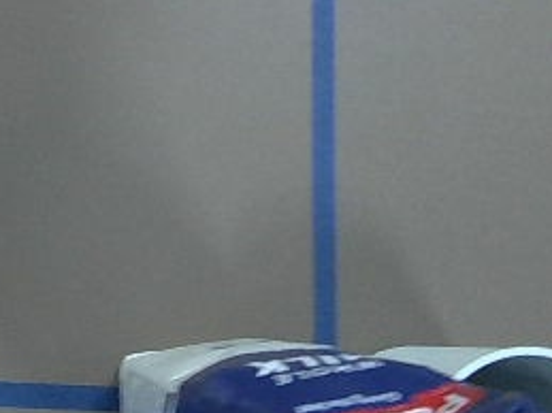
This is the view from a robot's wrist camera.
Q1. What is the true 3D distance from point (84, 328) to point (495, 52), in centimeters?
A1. around 21.7 cm

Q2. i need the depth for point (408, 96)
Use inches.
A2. around 17.3 in

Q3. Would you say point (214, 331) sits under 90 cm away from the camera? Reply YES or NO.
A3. YES

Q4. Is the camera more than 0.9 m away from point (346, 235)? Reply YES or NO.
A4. NO

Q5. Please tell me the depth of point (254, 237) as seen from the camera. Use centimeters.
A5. around 41.4 cm

